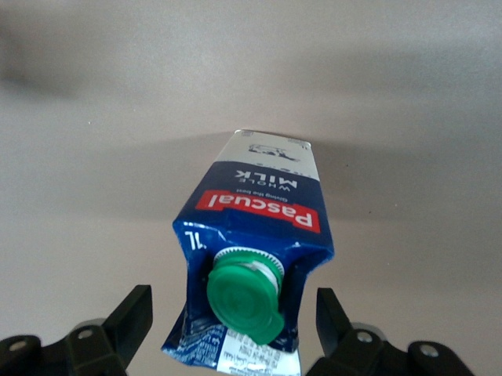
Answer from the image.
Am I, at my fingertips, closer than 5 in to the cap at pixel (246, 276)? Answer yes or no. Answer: yes
